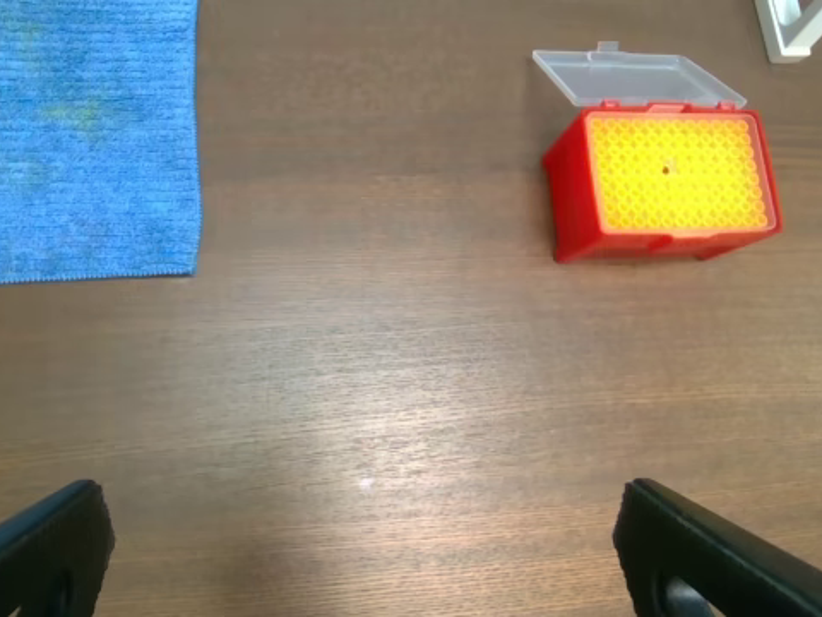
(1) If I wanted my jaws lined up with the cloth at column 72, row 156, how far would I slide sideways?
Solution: I'd say 19.6 cm left.
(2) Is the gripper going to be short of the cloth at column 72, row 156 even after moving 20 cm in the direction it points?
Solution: Yes.
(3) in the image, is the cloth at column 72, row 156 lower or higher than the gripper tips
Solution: In the image, the cloth at column 72, row 156 appears higher than the gripper tips.
